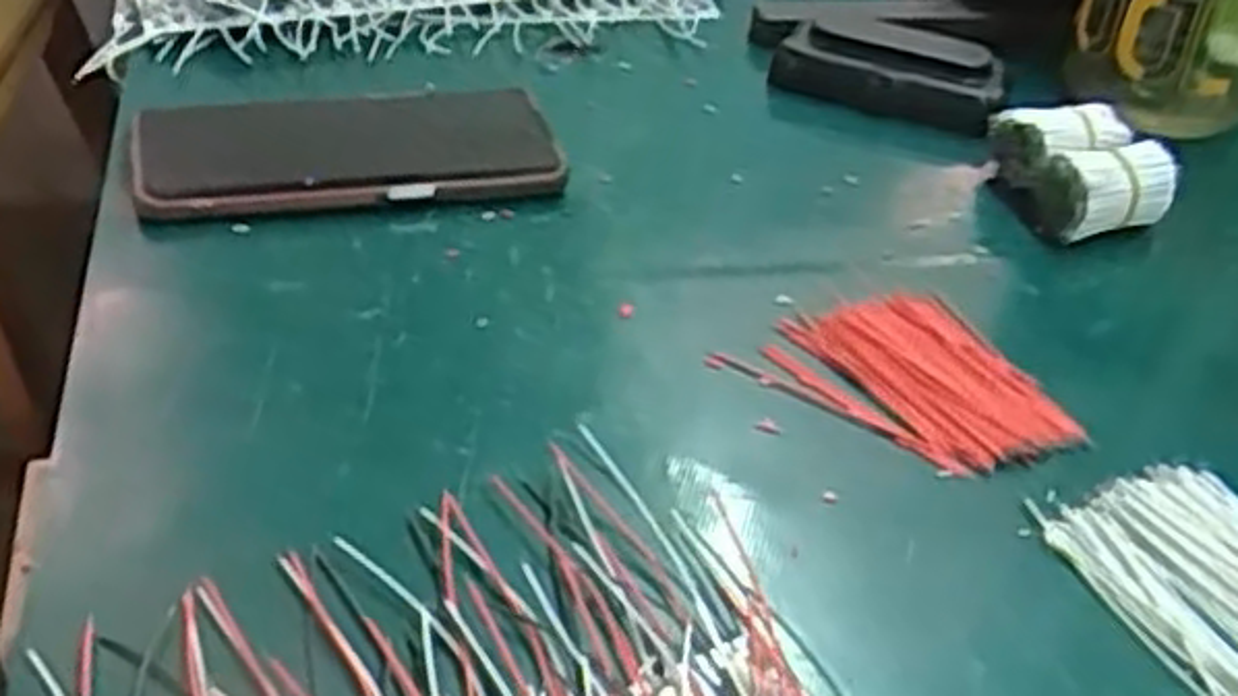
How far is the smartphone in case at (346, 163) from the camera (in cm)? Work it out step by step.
Endpoints: (129, 168), (558, 143)
Physical span ≈ 17.2 cm
Apparent span = √((558 - 129)² + (168 - 143)²) = 430 px
Focal length ≈ 1310 px
Depth = focal length × physical span / apparent span = 1310 × 17.2 / 430 = 52.4 cm
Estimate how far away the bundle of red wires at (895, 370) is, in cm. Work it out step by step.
Endpoints: (708, 356), (1085, 439)
Physical span ≈ 13.1 cm
Apparent span = √((1085 - 708)² + (439 - 356)²) = 386 px
Depth = focal length × physical span / apparent span = 1310 × 13.1 / 386 = 44.5 cm
